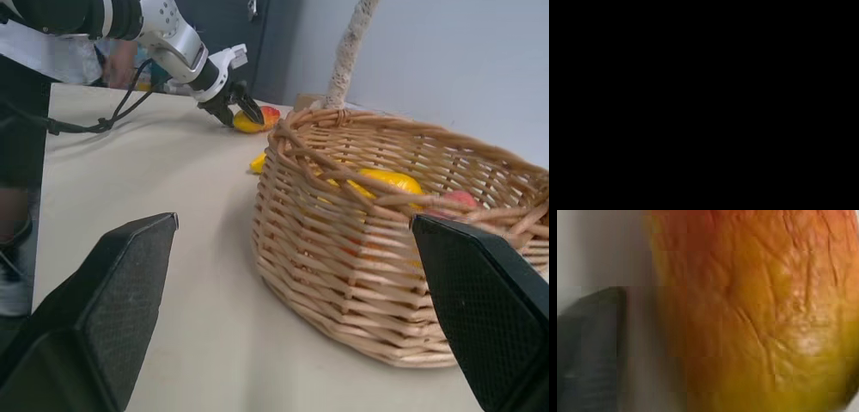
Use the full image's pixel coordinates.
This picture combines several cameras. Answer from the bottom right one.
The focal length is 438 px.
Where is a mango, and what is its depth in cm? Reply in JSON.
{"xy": [747, 240], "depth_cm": 7.1}
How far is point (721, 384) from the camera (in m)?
0.07
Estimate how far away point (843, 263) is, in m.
0.07
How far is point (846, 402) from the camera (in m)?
0.08
